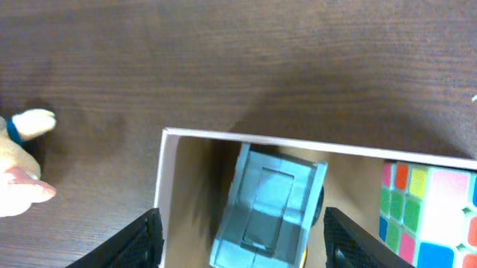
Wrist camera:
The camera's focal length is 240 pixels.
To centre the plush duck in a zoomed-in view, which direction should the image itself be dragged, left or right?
Right
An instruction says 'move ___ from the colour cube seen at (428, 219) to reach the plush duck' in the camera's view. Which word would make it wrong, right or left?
Right
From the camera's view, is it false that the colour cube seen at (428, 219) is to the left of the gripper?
Yes
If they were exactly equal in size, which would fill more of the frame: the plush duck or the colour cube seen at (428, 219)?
The colour cube
